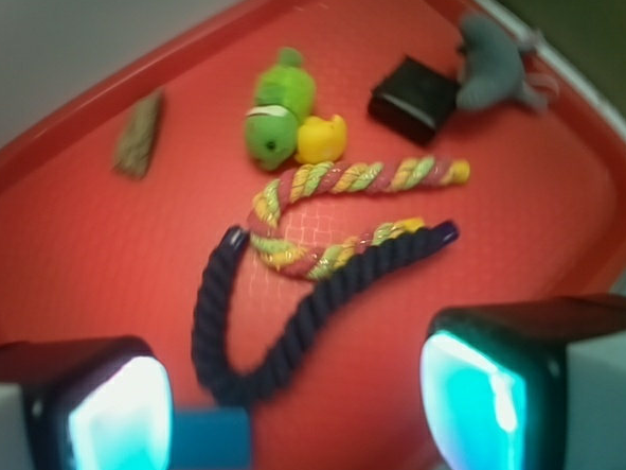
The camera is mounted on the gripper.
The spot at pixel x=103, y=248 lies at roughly 8 inches from the camera.
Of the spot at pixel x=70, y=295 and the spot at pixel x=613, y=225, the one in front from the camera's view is the spot at pixel x=70, y=295.
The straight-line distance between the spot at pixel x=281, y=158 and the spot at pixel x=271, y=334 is 4 inches.
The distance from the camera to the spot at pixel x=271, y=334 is 8 inches.
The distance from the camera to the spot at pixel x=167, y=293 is 8 inches.
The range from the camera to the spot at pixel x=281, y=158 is 8 inches.
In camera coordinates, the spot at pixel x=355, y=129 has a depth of 9 inches.
